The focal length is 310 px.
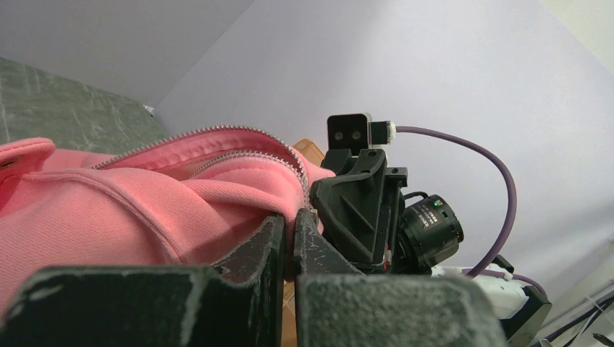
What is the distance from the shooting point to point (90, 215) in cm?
12.3

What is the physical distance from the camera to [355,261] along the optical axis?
0.208 metres

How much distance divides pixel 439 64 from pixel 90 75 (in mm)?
783

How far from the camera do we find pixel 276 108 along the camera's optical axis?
0.807m

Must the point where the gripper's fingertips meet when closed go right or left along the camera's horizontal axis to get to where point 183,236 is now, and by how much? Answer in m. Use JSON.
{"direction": "left", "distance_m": 0.044}

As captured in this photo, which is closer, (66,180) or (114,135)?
(66,180)

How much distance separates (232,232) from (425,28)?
0.769m

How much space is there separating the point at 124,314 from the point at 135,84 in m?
0.886

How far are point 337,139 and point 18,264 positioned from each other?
252mm

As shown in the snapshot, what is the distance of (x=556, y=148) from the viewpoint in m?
0.677

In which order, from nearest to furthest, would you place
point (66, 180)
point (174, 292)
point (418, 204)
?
1. point (174, 292)
2. point (66, 180)
3. point (418, 204)

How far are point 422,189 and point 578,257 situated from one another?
354 millimetres

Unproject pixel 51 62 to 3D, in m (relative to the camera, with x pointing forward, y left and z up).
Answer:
(0.599, 0.495, 0.219)

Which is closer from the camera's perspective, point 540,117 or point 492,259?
point 492,259

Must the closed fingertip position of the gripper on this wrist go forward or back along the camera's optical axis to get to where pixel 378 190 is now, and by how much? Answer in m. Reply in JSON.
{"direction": "forward", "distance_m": 0.099}

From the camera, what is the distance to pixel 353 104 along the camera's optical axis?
766mm

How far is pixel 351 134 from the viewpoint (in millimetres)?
307

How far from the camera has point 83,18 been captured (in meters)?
0.578

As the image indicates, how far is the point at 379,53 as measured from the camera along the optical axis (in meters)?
0.752

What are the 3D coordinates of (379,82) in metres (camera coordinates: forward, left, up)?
(0.753, -0.176, 0.224)

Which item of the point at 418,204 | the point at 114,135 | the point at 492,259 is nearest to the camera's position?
the point at 418,204

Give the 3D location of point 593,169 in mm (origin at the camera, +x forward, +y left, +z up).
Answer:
(663, -616, 13)

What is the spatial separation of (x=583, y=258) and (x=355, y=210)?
2.439 ft

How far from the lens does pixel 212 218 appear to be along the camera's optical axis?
0.433 ft

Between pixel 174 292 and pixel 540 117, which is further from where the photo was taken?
pixel 540 117

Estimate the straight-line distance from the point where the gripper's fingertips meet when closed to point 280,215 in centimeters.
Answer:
2.1

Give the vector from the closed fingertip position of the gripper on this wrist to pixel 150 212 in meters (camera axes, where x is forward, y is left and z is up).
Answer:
(-0.025, 0.056, 0.003)
